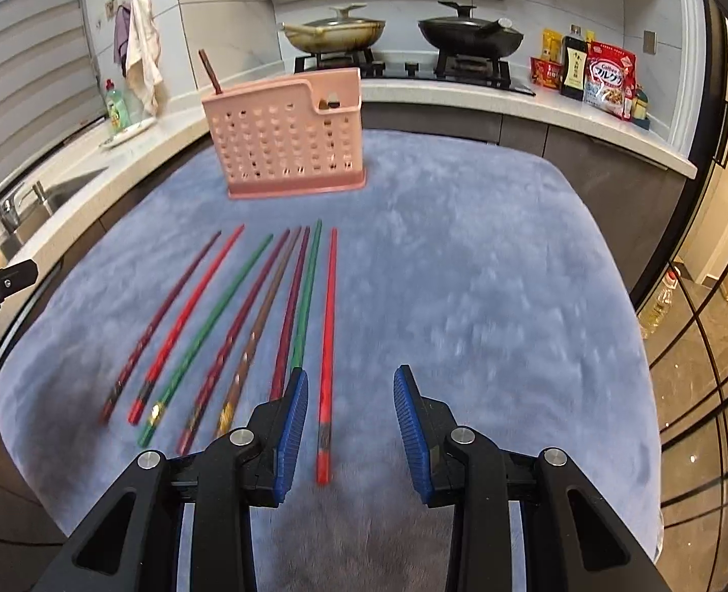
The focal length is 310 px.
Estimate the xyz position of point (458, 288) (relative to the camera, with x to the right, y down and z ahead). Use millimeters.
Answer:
(81, -7, 261)

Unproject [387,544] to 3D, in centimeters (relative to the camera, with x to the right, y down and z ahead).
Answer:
(1.5, 13.9, 13.6)

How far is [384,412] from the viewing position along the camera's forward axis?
0.635ft

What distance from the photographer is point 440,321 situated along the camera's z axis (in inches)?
9.39

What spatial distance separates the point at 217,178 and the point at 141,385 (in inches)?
13.98

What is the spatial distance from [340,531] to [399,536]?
33mm

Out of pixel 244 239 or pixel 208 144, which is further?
pixel 208 144

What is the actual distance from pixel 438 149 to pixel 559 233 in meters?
0.249

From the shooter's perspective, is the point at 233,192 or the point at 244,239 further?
the point at 233,192

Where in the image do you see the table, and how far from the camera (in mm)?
[475,263], 281 mm

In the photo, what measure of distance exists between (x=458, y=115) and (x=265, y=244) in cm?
59.3

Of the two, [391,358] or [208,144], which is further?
[208,144]

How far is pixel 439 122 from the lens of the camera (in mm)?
659

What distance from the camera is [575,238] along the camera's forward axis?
11.92 inches

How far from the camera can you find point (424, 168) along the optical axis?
415 mm

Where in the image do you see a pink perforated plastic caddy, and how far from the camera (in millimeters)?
(292,136), 320 millimeters

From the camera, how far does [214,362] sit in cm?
22.0

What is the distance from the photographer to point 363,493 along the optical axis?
0.519 ft

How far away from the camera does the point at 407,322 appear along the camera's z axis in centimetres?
24.0
